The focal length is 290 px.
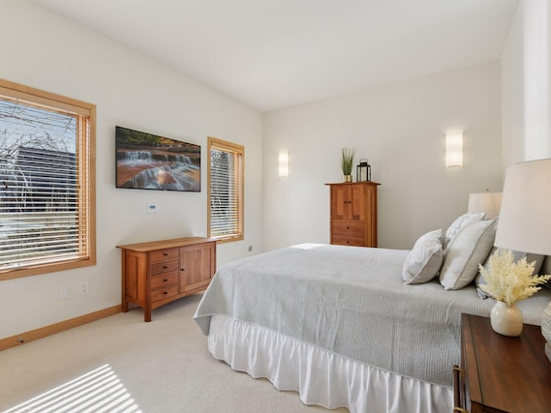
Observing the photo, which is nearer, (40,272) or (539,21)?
(539,21)

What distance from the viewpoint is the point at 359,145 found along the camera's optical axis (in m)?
4.31

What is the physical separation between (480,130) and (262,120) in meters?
3.43

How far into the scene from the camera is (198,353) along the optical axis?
2245mm

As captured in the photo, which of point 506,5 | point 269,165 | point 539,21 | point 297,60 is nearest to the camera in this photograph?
point 539,21

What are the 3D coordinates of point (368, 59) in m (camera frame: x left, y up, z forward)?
(-1.12, 1.77, 3.39)

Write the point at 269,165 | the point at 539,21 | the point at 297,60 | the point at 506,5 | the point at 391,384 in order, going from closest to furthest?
the point at 391,384
the point at 539,21
the point at 506,5
the point at 297,60
the point at 269,165

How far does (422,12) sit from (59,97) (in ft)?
11.1

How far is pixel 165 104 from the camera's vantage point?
142 inches

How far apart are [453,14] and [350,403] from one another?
3271 mm

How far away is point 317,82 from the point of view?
4041 millimetres

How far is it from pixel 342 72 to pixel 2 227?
389 centimetres

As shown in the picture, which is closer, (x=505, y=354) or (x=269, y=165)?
(x=505, y=354)

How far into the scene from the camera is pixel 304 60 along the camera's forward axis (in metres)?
3.43

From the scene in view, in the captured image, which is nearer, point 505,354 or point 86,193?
point 505,354

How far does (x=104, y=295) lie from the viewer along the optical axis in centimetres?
302

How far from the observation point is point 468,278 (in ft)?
4.96

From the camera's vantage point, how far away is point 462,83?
3.59 m

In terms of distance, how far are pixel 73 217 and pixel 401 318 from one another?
301 cm

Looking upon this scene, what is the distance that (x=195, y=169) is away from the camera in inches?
157

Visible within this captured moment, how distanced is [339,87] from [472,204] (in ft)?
8.03

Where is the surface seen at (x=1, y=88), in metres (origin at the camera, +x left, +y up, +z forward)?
(2.20, 0.95, 2.34)

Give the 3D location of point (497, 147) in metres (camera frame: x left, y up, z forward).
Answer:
(-2.70, 0.72, 3.41)
